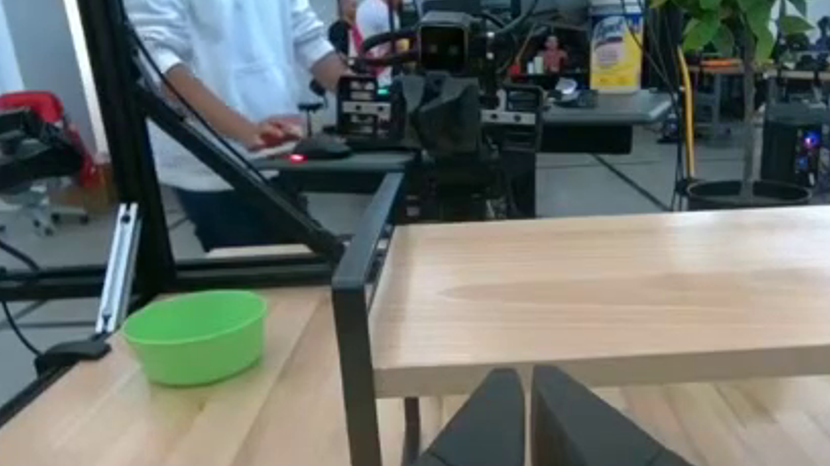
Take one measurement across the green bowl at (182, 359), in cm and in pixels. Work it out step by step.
True size ≈ 10.1 cm
Edge pixels: (133, 349), (263, 327)
Apparent size = sqrt((263 - 133)^2 + (349 - 327)^2) = 132 px
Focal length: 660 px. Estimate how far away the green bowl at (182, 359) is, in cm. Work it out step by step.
Depth = focal length * true size / apparent size = 660 * 10.1 / 132 = 50.5 cm
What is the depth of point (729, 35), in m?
0.60
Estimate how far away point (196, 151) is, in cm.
71.9
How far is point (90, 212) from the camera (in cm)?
492.3
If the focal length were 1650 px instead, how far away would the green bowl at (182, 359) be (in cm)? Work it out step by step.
Depth = focal length * true size / apparent size = 1650 * 10.1 / 132 = 126.2 cm
